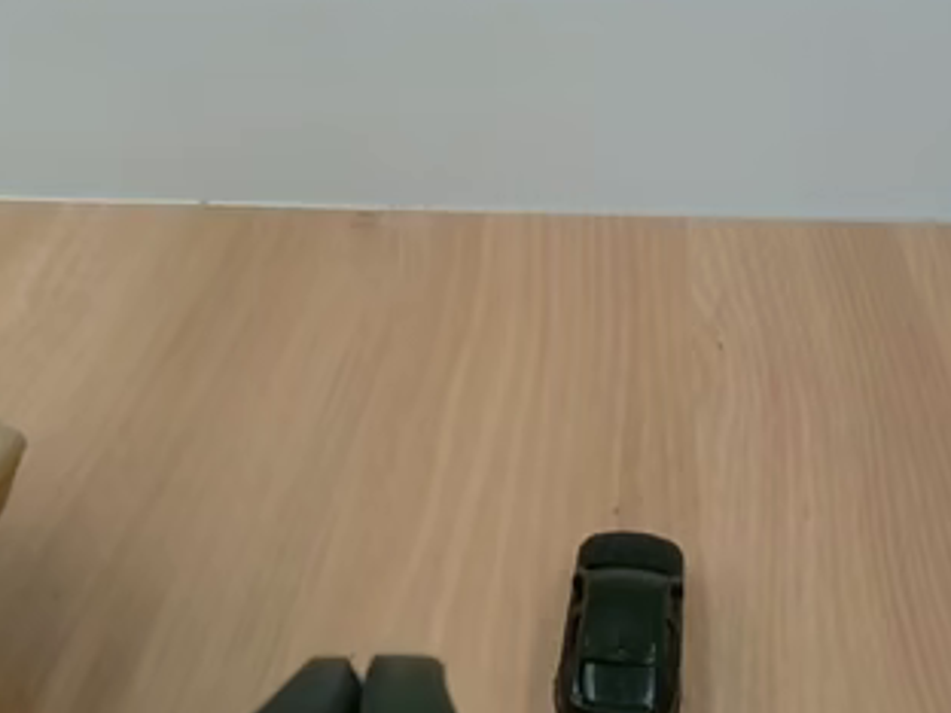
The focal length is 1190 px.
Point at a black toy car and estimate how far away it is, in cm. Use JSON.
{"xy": [629, 586], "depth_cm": 27.8}
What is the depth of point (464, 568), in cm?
31.3
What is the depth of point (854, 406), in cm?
36.8
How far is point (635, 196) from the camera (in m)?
0.482
